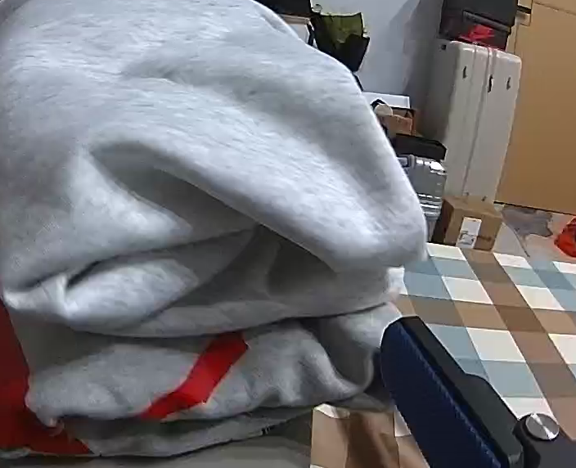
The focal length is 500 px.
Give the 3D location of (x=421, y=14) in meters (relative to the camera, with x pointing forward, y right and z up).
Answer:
(1.922, 0.597, 0.879)

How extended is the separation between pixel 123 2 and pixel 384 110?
5.134ft

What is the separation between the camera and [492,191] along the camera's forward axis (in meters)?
1.765

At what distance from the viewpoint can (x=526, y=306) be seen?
0.585 m

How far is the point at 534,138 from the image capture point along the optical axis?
211.5 cm

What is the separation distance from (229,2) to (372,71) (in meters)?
1.914

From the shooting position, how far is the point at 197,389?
0.592ft

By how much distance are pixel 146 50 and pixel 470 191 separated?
1749mm

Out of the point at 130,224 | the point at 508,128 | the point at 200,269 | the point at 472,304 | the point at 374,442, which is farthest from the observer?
the point at 508,128

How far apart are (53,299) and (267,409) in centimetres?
12.7

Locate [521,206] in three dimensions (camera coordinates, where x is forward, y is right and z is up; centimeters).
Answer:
(225.0, 113.5, 10.0)

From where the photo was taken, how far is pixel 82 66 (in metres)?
0.163

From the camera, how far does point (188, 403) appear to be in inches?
7.02

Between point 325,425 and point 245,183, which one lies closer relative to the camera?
point 245,183

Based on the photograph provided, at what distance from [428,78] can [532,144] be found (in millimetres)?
603

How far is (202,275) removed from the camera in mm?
166

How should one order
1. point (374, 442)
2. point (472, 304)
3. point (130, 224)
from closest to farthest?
point (130, 224), point (374, 442), point (472, 304)

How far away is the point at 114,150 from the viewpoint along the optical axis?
0.412 ft

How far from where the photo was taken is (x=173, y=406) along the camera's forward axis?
17.5cm

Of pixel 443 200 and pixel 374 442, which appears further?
pixel 443 200

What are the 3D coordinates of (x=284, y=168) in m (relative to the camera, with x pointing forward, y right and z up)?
(0.158, -0.001, 0.020)

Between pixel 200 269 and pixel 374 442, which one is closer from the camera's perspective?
pixel 200 269

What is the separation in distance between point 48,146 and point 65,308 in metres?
0.044
